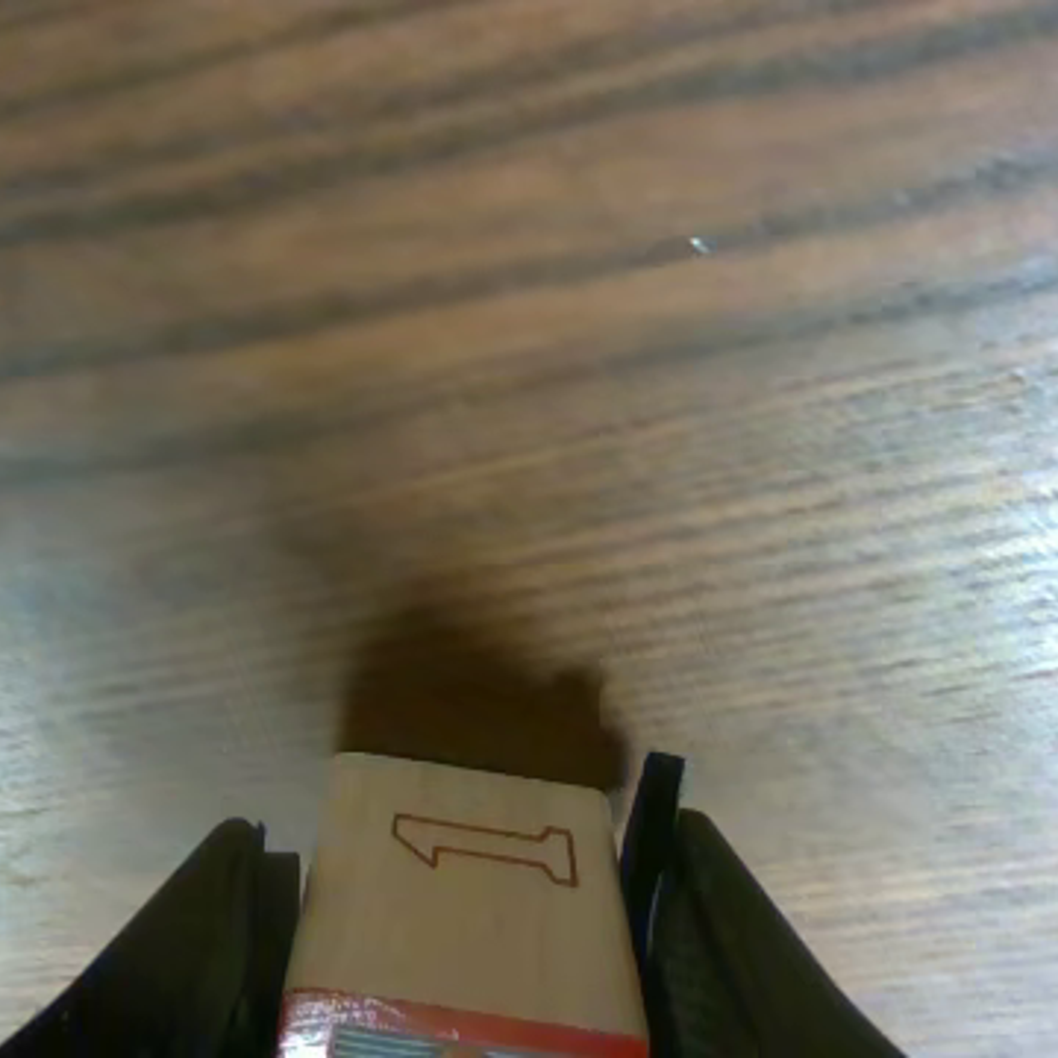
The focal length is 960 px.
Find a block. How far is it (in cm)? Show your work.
Pixel: (459, 941)
Endpoints: (308, 903), (622, 906)
Apparent size = √((622 - 308)² + (906 - 903)²) = 314 px
Real size ≈ 2.8 cm
Distance = focal length × real size / apparent size = 960 × 2.8 / 314 = 8.6 cm
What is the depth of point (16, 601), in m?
0.099
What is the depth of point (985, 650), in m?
0.092
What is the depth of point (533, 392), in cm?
8.5
